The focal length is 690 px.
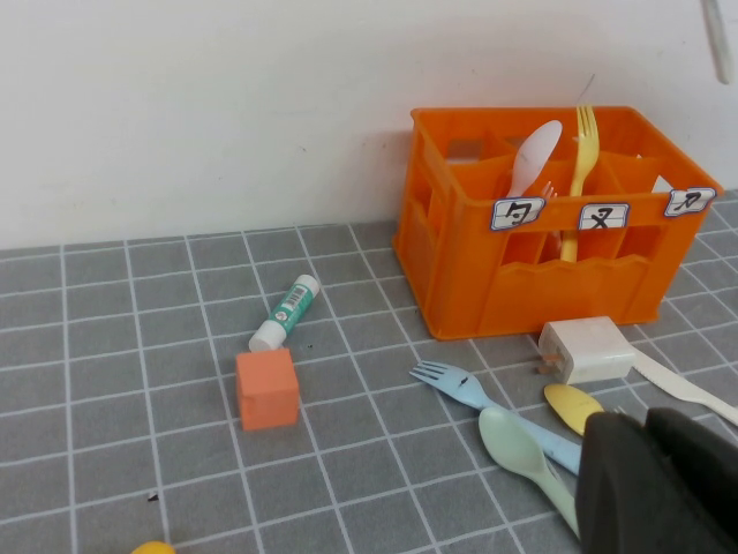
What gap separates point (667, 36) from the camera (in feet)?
2.092

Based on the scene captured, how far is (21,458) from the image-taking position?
17.25 inches

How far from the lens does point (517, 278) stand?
0.521 m

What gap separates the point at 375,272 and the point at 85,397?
25.8 cm

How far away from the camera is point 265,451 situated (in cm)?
45.9

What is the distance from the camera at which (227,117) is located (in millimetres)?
577

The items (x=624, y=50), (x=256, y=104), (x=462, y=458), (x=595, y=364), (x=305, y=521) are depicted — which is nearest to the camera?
(x=305, y=521)

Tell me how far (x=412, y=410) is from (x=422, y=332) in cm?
8.3

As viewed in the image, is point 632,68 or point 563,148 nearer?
point 563,148

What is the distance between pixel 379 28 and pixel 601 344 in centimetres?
30.3

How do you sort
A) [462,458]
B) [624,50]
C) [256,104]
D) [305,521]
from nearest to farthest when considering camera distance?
[305,521] → [462,458] → [256,104] → [624,50]

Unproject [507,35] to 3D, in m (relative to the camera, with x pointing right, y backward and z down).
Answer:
(0.121, -0.595, -0.214)

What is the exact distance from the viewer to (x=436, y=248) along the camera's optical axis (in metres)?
0.524

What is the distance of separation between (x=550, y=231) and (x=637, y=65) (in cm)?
24.1

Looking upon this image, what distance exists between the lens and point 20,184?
22.37 inches

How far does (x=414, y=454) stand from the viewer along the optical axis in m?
0.468

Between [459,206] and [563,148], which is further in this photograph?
[563,148]

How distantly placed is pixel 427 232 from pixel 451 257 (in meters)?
0.051

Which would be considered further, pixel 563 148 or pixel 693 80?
pixel 693 80

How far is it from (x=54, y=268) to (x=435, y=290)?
315mm

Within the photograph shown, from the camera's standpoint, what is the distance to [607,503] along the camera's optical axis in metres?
0.096

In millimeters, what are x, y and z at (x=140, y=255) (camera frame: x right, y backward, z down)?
(-195, -606, -27)

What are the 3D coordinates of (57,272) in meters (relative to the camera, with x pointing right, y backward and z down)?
(-0.254, -0.578, -0.012)
